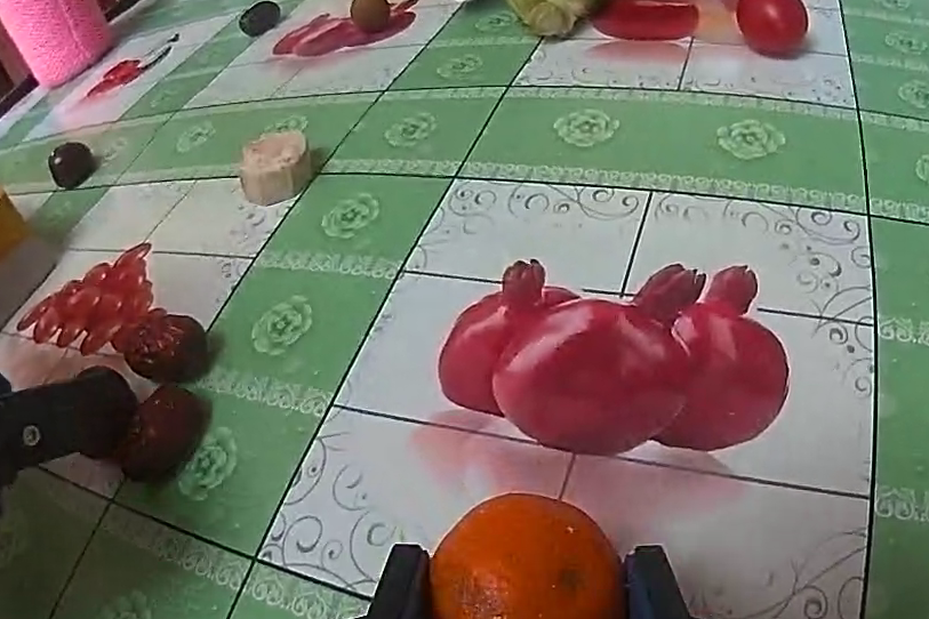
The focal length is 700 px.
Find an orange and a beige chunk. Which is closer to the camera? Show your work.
Orange: pixel (526, 581), depth ~ 10.5 cm
Beige chunk: pixel (279, 165), depth ~ 23.8 cm
Comparison: 10.5 < 23.8
Closer to the camera: orange
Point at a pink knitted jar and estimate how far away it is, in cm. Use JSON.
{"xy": [50, 15], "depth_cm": 40.6}
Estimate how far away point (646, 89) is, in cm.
24.6
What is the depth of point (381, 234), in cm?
22.1
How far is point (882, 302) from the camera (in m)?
0.17
